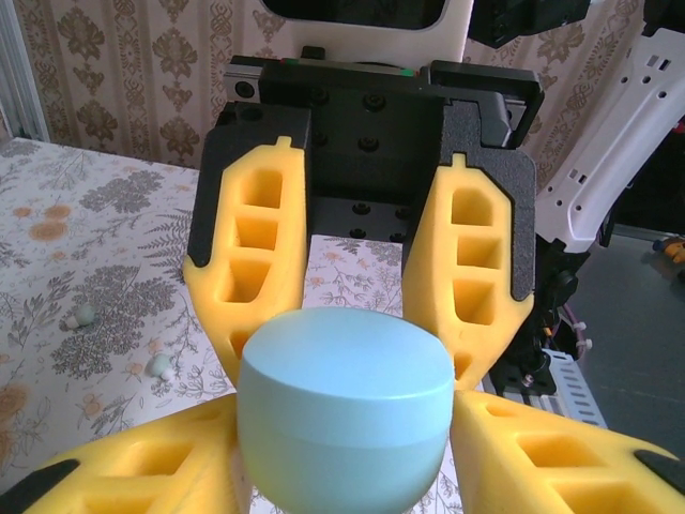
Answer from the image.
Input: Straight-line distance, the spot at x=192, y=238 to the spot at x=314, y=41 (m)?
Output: My estimate is 0.073 m.
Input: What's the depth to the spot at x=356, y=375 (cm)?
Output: Roughly 6.5 cm from the viewpoint.
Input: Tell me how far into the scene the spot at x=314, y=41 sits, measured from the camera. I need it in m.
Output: About 0.127 m.
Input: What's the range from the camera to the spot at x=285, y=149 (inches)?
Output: 4.2 in from the camera.
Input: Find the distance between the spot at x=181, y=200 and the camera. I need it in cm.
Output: Depth: 61.0 cm.
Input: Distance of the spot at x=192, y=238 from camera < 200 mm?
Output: yes
